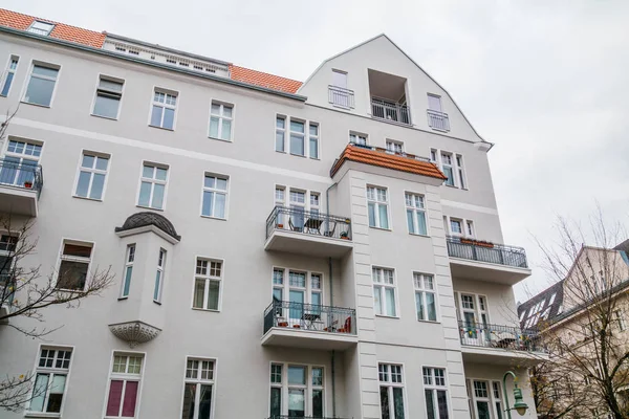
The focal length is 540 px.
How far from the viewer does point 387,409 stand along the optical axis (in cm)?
1605

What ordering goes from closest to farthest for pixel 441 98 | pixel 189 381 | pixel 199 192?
pixel 189 381 < pixel 199 192 < pixel 441 98

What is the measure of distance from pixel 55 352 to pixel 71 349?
434mm

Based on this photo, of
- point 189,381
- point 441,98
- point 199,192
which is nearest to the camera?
point 189,381

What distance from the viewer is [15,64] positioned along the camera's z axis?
18250 millimetres

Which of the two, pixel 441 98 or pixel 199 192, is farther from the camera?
pixel 441 98

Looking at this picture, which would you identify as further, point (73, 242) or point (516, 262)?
point (516, 262)

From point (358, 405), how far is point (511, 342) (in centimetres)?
656

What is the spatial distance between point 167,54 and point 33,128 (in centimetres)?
654

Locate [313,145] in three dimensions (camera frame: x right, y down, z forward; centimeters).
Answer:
(-2, -254, 2119)

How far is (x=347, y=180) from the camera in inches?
766

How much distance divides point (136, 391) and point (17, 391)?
2.90 metres

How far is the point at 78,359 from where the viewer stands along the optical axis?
1452 centimetres

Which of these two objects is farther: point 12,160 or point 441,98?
point 441,98

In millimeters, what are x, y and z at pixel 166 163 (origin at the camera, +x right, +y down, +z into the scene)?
(-5052, -1553, 18312)

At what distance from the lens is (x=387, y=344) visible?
16953mm

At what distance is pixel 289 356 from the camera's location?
16703 millimetres

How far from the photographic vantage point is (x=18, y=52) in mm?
18312

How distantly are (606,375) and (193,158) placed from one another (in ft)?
46.9

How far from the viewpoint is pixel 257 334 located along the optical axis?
16641 mm

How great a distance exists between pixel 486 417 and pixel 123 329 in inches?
484

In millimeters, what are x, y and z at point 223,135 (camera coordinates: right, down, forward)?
(-3352, -2732, 19875)

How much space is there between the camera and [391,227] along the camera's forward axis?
19.1 meters
